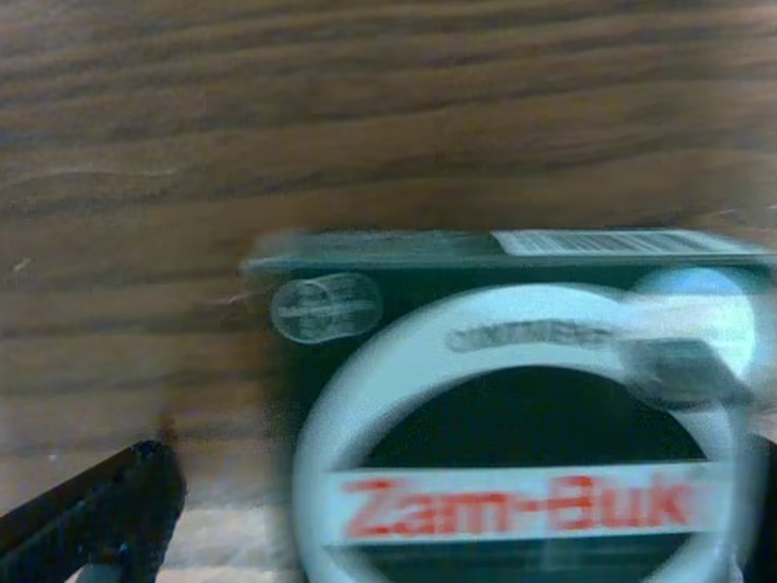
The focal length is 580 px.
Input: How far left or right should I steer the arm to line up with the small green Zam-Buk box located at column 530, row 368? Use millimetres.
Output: right by 12
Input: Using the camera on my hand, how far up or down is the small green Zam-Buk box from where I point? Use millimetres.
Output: up by 32
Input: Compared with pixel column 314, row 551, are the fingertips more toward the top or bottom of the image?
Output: top
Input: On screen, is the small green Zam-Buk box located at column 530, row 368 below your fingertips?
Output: no
